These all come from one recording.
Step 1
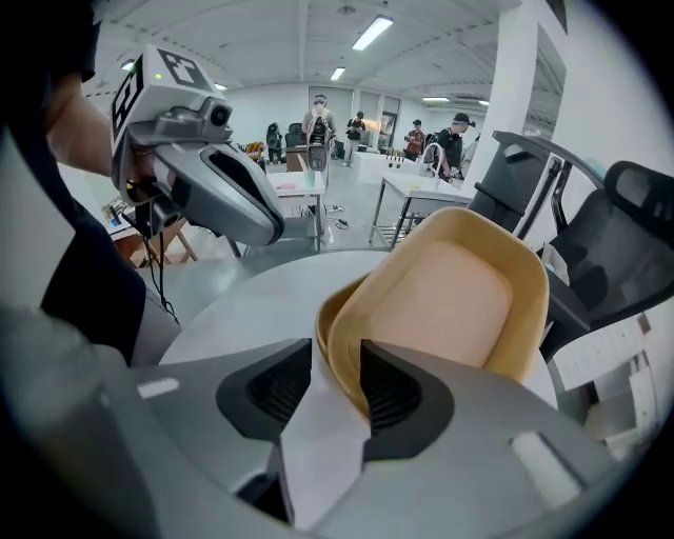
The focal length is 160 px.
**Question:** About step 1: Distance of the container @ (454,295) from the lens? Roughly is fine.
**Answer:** The depth is 13 centimeters.

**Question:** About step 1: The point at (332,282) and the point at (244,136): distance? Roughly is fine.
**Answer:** Just about 620 centimeters.

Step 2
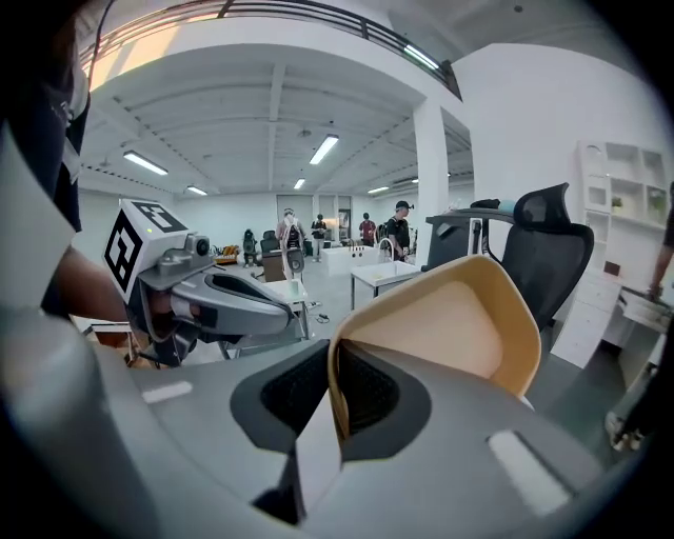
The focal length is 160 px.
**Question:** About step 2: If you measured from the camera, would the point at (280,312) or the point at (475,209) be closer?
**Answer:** The point at (280,312).

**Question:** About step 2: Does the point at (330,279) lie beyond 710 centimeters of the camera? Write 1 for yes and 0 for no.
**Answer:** 0

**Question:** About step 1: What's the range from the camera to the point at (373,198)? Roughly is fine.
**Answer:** I'd estimate 269 centimeters.

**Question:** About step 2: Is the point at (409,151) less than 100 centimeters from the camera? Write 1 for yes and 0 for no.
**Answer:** 0

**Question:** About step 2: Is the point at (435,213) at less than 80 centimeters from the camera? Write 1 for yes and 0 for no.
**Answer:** 0

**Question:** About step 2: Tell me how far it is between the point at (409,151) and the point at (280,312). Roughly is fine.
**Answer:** Around 378 centimeters, point to point.

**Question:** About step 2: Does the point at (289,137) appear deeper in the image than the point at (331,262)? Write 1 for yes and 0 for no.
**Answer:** 0

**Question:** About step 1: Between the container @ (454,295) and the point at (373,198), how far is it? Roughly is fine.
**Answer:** Estimated: 288 centimeters.

